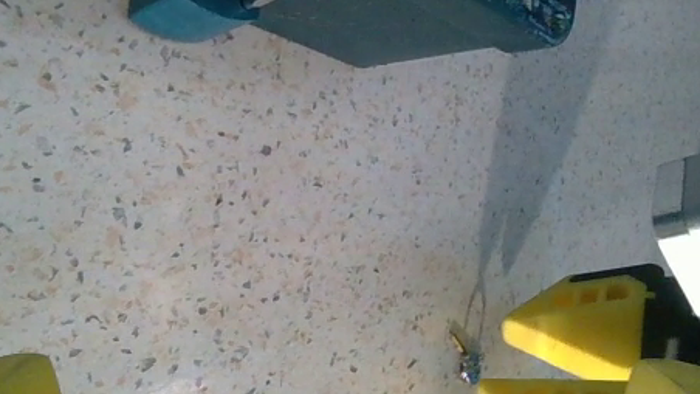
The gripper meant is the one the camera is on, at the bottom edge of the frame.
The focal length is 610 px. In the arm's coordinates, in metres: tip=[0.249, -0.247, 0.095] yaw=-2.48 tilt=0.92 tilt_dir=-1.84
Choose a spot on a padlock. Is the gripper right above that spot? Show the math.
Padlock: pixel (195, 0)
Spot straight below the gripper: (100, 306)
Error right in the picture ≈ 0.010 m
Error up in the picture ≈ 0.075 m
Picture right, in the arm's axes = (cos(yaw), sin(yaw)) = (cos(-2.48), sin(-2.48)) = (-0.789, -0.614)
Picture up, in the arm's axes = (-sin(yaw), cos(yaw)) = (0.614, -0.789)
Move = error right × picture right + error up × picture up = 0.010 × (-0.789, -0.614) + 0.075 × (0.614, -0.789) = (0.038, -0.065) m
Target = tip + move = (0.249, -0.247) + (0.038, -0.065) = (0.287, -0.312) m
Length of the move = √(0.038² + (-0.065)²) = 0.075 m
Lined up (within 0.02 m)? 0.075 ≥ 0.02, so no
